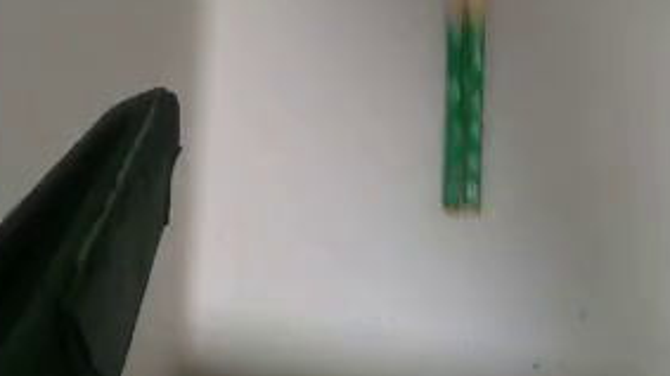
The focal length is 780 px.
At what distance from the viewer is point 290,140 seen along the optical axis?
32.2 cm

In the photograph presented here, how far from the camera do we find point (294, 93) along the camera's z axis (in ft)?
1.047

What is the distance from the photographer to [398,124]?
31.5cm

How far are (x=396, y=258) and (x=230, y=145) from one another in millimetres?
83

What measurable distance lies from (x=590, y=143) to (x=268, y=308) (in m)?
0.150

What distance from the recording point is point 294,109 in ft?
1.051

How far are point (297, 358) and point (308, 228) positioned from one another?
5.5 cm

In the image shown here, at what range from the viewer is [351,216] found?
32.4cm

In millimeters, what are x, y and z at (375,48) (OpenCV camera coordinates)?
(17, -57, 313)

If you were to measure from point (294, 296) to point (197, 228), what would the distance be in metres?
0.049

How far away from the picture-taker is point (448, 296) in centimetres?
32.1

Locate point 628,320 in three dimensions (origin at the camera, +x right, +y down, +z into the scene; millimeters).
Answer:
(118, 53, 305)

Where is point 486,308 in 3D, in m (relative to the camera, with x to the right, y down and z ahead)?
(0.063, 0.049, 0.318)

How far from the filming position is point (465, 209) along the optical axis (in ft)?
1.030

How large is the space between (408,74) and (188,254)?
0.383 ft

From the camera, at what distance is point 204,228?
1.080 feet

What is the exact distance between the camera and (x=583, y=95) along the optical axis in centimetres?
30.1

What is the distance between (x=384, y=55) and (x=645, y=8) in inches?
4.17
